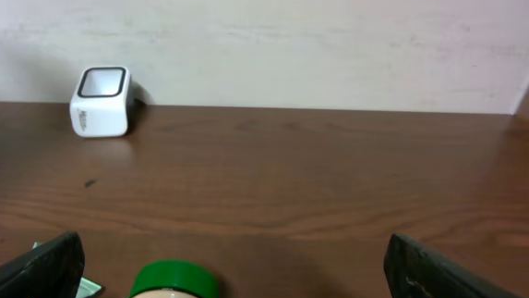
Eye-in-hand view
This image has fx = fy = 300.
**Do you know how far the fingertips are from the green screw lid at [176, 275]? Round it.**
Estimated at 13 cm.

